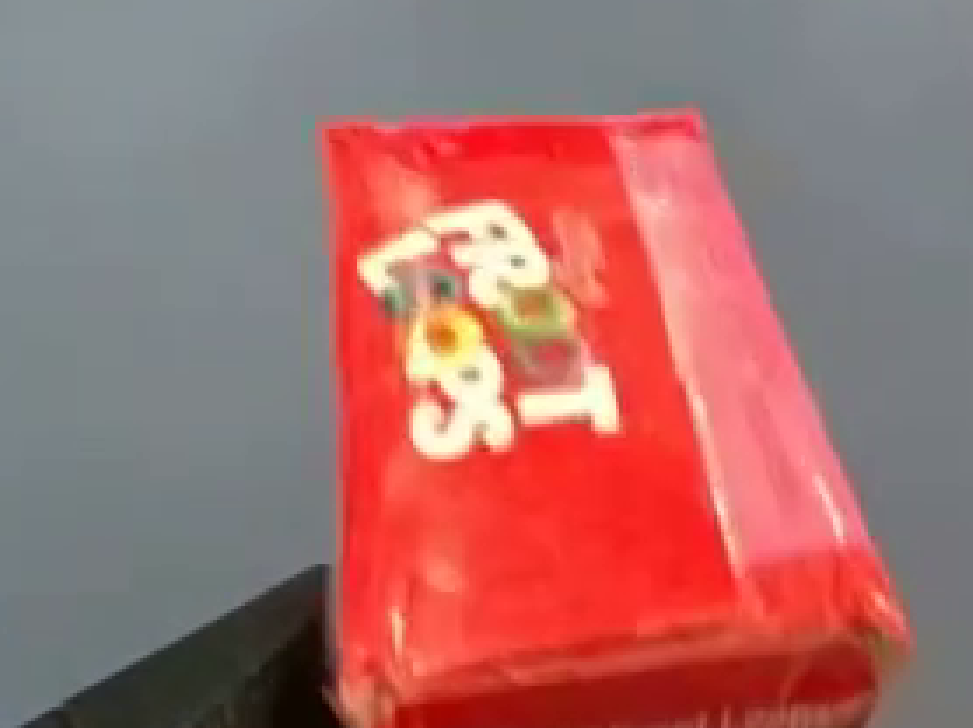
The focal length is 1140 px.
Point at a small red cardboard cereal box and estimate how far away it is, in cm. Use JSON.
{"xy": [624, 631], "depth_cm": 8.2}
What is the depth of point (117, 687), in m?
0.078
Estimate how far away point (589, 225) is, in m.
0.109
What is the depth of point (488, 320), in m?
0.100
